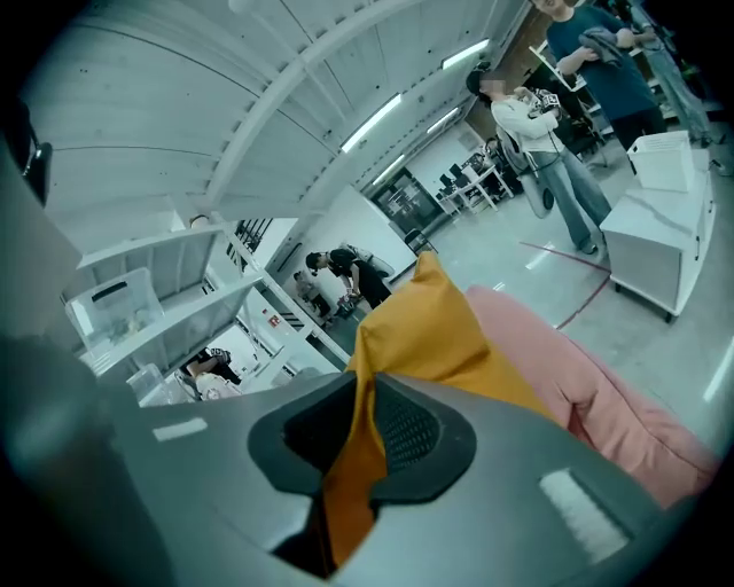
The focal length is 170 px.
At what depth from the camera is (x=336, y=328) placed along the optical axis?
14.914ft

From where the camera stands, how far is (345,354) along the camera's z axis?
3.397 feet

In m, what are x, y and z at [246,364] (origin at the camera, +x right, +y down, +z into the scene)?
(-2.098, 1.349, 2.489)

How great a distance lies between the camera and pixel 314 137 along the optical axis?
6.615 feet

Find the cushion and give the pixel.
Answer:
[431,331]

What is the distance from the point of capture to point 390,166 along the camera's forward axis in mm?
4225

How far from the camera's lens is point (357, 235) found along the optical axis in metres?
4.399

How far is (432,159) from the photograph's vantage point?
4163mm

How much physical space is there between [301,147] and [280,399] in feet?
9.805

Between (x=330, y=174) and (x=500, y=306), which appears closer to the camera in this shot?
(x=500, y=306)

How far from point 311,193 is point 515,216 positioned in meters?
3.752

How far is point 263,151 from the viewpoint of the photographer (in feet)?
5.332

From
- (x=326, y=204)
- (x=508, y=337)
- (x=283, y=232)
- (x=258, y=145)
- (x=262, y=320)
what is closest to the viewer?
(x=508, y=337)

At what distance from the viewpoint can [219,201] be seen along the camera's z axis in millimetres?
1531

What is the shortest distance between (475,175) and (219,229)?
4034 mm

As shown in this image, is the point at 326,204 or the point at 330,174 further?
the point at 326,204

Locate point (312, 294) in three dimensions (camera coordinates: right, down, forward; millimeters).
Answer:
(-1516, 221, 4643)

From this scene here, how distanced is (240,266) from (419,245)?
377.2 cm
